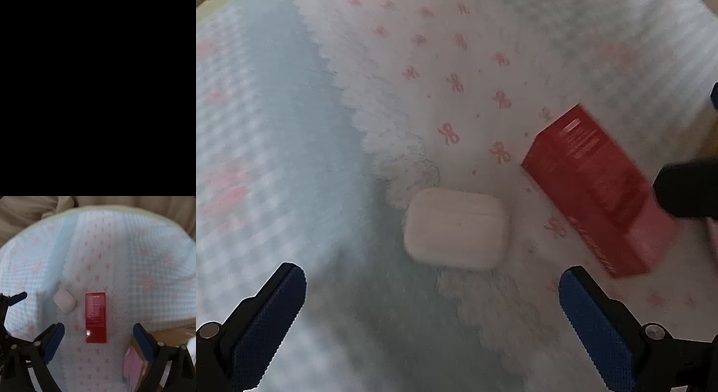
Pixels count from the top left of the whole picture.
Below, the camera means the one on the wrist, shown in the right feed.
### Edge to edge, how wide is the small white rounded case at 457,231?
0.064 meters

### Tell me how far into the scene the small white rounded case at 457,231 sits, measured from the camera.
0.173 meters

